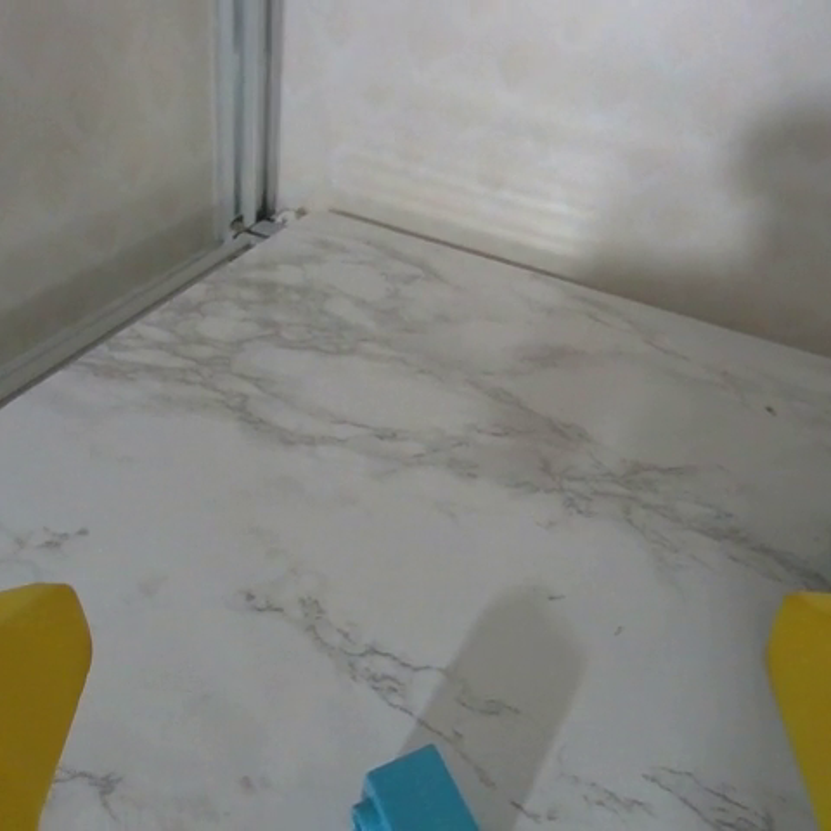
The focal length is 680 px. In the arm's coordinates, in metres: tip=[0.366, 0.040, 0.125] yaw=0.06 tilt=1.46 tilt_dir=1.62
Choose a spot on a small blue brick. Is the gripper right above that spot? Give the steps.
Small blue brick: pixel (419, 800)
Spot straight below the gripper: below the image
Offset right in the image ≈ 0.012 m
Offset up in the image ≈ 0.014 m
Image right, in the arm's axes = (cos(yaw), sin(yaw)) = (cos(0.06), sin(0.06)) = (0.998, 0.060)
Image up, in the arm's axes = (-sin(yaw), cos(yaw)) = (-0.060, 0.998)
Move = offset right × image right + offset up × image up = 0.012 × (0.998, 0.060) + 0.014 × (-0.060, 0.998) = (0.011, 0.015) m
Target = tip + move = (0.366, 0.040) + (0.011, 0.015) = (0.377, 0.055) m
Length of the move = √(0.011² + 0.015²) = 0.019 m
Lined up (within 0.02 m)? 0.019 < 0.02, so yes
